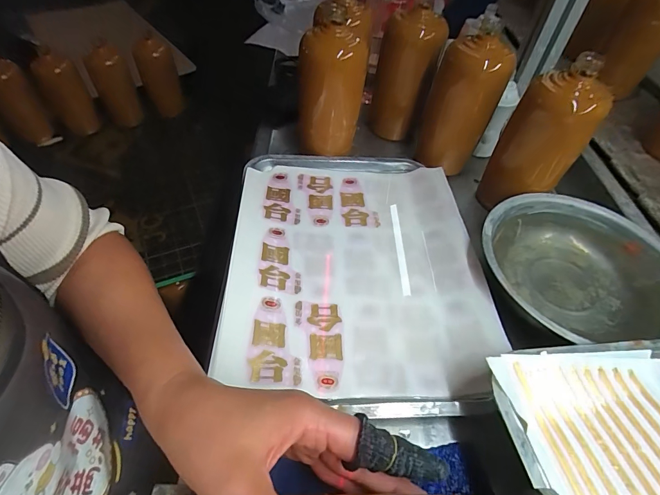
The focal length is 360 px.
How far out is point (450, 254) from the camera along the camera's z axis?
428 mm

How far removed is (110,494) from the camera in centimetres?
24.9

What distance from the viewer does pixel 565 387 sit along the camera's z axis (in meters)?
0.29

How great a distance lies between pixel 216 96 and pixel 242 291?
773 mm

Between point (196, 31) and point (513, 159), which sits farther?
point (196, 31)

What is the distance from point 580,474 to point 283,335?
24.6 centimetres

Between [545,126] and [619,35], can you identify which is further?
[619,35]

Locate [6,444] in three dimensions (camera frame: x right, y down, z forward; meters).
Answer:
(-0.148, 0.090, 0.157)

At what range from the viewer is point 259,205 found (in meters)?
0.45

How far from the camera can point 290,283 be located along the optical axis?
0.39 metres

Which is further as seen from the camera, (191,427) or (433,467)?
(433,467)

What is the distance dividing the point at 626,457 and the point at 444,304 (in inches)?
6.91

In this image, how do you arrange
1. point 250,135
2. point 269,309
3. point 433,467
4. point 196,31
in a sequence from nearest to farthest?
point 433,467
point 269,309
point 250,135
point 196,31

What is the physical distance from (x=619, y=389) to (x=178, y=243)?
634 mm

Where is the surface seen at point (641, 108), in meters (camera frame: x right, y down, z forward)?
(0.526, -0.236, 0.649)

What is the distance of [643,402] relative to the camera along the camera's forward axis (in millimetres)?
296

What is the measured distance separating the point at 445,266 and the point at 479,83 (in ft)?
0.74

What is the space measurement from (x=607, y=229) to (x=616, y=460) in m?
0.26

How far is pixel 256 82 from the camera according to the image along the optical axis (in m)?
0.83

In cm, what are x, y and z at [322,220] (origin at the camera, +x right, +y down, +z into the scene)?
(-1.0, -3.3, 45.5)

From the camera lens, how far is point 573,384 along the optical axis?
0.29m

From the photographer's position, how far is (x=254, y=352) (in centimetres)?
32.2

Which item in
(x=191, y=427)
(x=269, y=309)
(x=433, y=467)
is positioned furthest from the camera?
(x=269, y=309)
